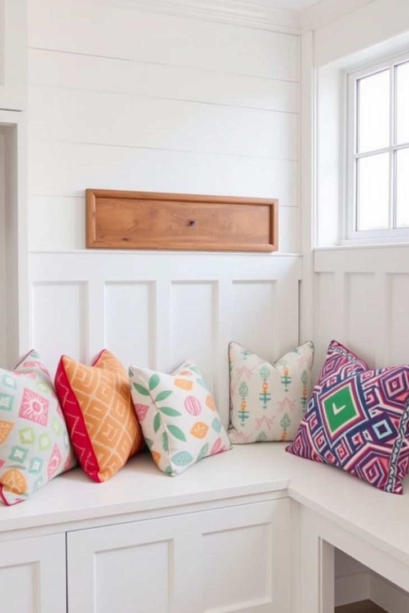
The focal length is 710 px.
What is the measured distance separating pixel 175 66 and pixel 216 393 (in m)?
1.22

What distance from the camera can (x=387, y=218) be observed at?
267 centimetres

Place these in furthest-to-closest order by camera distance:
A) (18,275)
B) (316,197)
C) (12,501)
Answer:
(316,197), (18,275), (12,501)

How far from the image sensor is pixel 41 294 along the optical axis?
2399mm

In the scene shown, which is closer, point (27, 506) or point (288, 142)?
point (27, 506)

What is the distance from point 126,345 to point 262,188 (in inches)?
32.6

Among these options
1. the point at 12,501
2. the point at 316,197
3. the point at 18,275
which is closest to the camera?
the point at 12,501

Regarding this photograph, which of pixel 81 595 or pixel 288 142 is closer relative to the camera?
pixel 81 595

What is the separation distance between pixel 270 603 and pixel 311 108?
1.80 meters

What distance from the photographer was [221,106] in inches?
107

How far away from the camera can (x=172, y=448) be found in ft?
7.35

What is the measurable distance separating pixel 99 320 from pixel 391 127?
1.27m

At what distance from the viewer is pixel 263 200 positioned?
2.77 metres

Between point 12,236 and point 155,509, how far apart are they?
1.01 m

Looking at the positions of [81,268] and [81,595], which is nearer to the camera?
[81,595]

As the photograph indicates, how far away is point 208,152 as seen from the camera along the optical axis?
2.69 metres

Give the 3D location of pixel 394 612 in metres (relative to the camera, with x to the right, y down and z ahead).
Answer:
(0.67, 1.08, 2.51)

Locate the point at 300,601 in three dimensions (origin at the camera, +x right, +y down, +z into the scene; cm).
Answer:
(31, 94, 226)

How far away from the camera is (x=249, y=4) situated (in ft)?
8.76

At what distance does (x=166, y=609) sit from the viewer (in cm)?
207

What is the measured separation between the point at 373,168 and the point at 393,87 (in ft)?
0.98

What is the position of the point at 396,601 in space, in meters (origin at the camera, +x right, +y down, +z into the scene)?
(0.68, 1.04, 2.50)

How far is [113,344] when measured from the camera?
2527 mm
